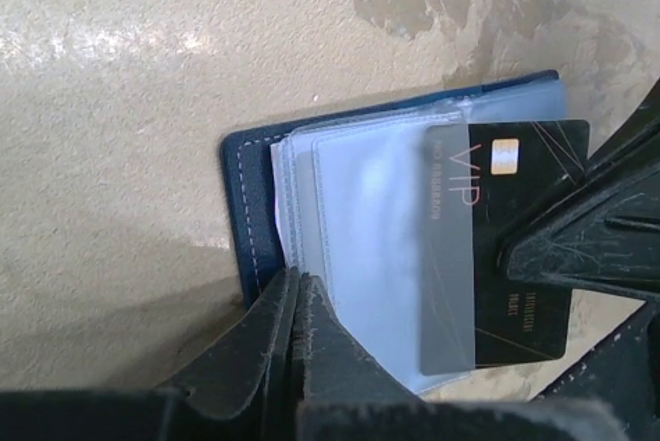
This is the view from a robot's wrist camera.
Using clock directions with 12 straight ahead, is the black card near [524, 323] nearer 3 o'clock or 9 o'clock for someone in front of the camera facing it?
9 o'clock.
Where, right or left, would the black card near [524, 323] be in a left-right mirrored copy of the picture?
Left.
